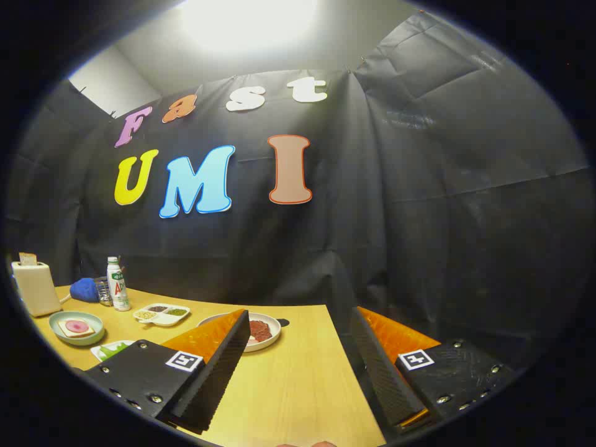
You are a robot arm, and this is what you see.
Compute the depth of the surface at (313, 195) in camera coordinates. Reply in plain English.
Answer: The camera is 0.594 m from the surface at (313, 195).
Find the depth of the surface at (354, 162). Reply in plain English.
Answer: Its depth is about 0.576 m.
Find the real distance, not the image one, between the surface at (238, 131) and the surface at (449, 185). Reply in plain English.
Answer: That's roughly 0.751 m.
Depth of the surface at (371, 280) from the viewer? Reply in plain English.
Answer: Estimated at 0.552 m.
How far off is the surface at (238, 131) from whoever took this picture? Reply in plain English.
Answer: Roughly 0.621 m.
